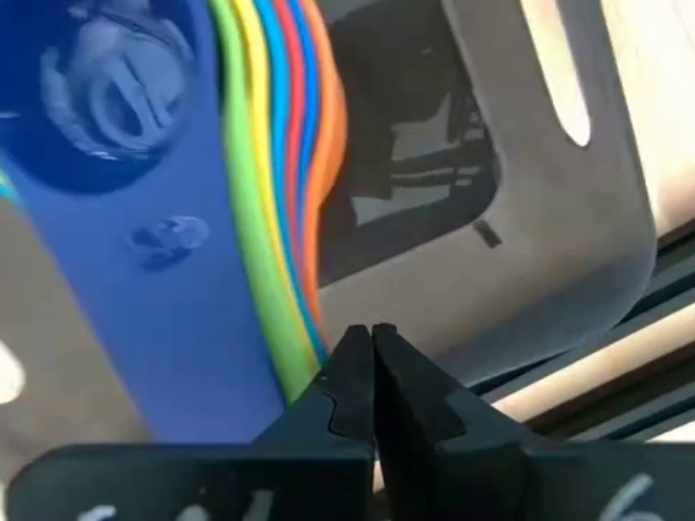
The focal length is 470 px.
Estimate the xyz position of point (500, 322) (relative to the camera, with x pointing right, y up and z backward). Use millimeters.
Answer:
(67, -27, -211)

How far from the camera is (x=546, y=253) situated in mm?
200

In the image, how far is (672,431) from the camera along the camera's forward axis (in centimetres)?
21.1

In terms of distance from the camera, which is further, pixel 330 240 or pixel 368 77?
pixel 330 240

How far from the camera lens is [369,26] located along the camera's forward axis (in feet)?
0.553

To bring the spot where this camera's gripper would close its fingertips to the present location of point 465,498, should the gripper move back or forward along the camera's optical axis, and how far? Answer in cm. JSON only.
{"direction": "back", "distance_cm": 5.7}

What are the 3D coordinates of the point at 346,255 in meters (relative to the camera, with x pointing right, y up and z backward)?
(-0.001, 0.002, -0.201)

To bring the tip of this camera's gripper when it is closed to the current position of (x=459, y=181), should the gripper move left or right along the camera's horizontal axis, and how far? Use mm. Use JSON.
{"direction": "right", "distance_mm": 38}

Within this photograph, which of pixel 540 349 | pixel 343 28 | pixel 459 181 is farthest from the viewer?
pixel 540 349

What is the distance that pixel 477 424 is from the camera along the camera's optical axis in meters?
0.063

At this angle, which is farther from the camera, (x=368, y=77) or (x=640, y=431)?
(x=640, y=431)

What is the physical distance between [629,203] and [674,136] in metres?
0.028

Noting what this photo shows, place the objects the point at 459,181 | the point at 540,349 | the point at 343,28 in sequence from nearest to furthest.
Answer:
the point at 343,28
the point at 459,181
the point at 540,349

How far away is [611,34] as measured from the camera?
0.169 metres

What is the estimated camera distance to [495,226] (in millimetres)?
196

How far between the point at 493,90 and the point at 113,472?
177 mm

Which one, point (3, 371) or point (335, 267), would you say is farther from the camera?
point (3, 371)

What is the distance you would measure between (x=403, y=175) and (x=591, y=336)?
0.108 metres

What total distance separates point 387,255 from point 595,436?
0.405 feet

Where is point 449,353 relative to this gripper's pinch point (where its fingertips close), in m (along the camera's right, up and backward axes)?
(0.040, -0.023, -0.108)

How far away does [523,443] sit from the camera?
4.2cm

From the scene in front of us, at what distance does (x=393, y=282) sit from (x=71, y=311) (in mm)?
148

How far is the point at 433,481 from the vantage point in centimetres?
6.2

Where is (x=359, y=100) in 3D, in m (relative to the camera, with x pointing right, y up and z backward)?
(0.004, 0.060, -0.177)

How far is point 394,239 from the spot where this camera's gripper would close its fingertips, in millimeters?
94

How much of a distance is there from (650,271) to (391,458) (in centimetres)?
16.3

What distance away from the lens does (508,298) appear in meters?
0.207
